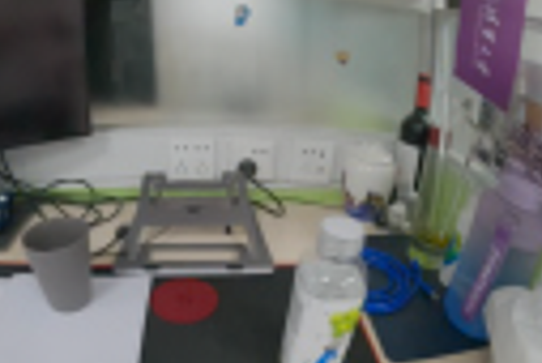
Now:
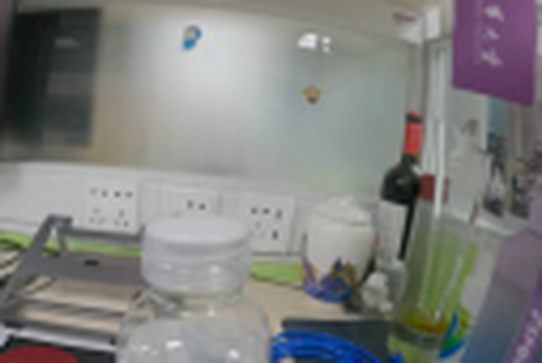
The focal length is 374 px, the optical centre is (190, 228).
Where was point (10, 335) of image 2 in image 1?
[153, 275]
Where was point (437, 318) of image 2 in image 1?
[441, 236]
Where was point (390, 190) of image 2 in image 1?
[406, 133]
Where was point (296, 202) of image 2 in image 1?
[336, 145]
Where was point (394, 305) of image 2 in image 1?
[411, 223]
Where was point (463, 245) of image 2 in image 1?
[460, 182]
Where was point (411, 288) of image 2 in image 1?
[423, 212]
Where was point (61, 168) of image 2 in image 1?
[145, 133]
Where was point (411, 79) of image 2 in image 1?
[421, 39]
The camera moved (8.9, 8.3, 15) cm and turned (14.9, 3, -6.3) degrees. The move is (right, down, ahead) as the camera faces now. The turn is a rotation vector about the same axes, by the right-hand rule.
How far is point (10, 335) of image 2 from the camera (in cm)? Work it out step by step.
Same point in image 1: (153, 275)
Lens distortion: too large to triangulate
Depth by eye ≈ 33.9 cm
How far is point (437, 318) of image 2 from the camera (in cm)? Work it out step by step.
Same point in image 1: (441, 236)
Lens distortion: too large to triangulate
Depth by eye ≈ 34.1 cm
